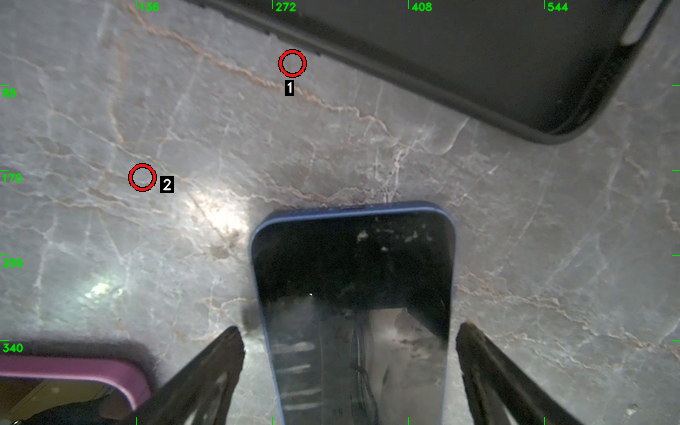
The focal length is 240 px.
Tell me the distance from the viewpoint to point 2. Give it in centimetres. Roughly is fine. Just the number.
8
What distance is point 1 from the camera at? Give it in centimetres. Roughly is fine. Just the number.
7
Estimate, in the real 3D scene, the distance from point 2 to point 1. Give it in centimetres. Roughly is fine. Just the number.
6
